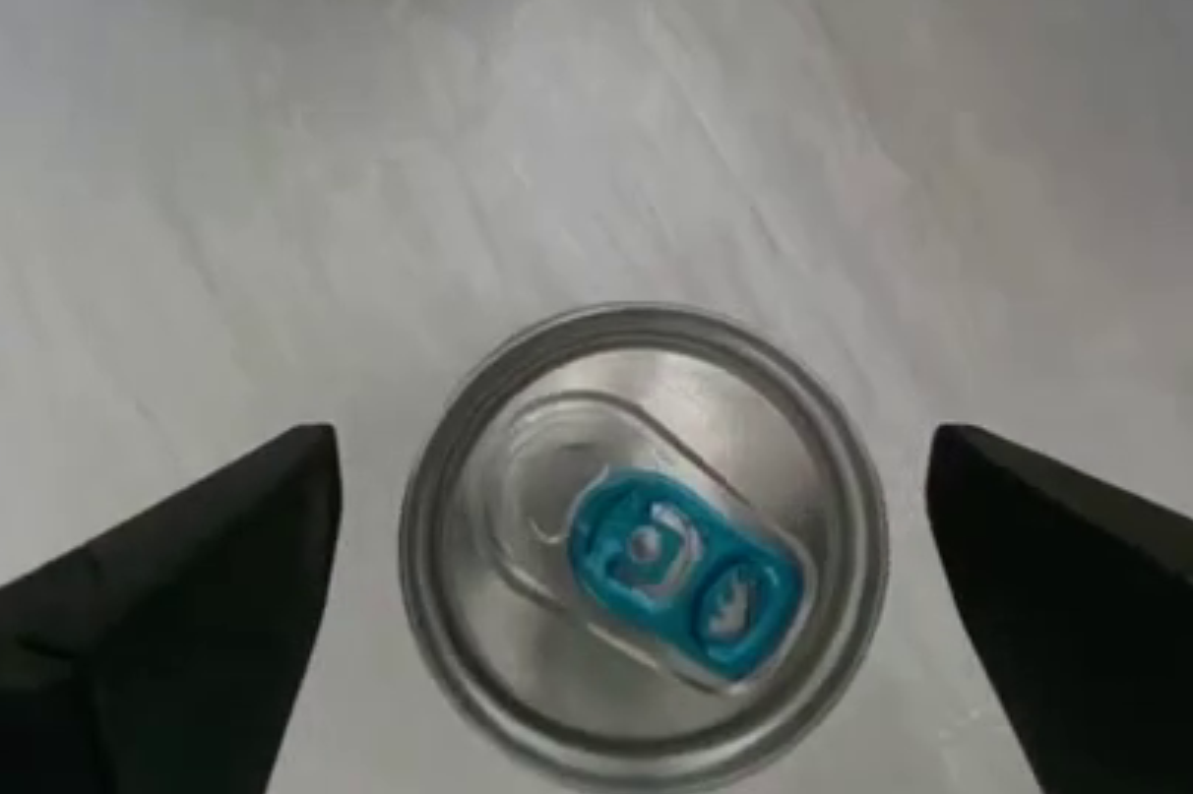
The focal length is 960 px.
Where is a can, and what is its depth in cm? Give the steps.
Position in the image: (642, 538)
Endpoints: (536, 766), (751, 335)
Apparent span = √((751 - 536)² + (766 - 335)²) = 482 px
Real span ≈ 11.9 cm
Depth = focal length × real span / apparent span = 960 × 11.9 / 482 = 23.7 cm
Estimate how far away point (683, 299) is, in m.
0.24
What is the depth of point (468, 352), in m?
0.24
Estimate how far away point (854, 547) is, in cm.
24.0
